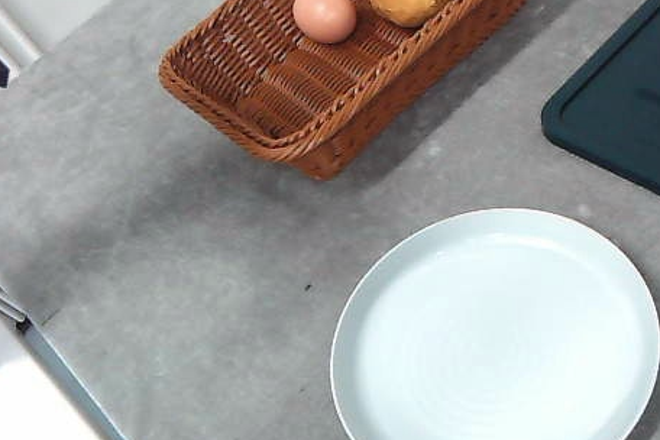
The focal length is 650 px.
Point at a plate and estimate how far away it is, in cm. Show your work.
Position in the image: (497, 342)
Edge pixels: (332, 356), (659, 356)
Apparent size = 659 - 332 = 327 px
Real size ≈ 18.4 cm
Depth = focal length · real size / apparent size = 650 · 18.4 / 327 = 36.6 cm
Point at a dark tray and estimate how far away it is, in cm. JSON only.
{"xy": [628, 110], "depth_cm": 43.9}
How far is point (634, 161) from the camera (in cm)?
41.4
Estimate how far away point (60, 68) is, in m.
0.685
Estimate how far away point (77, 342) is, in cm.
48.0
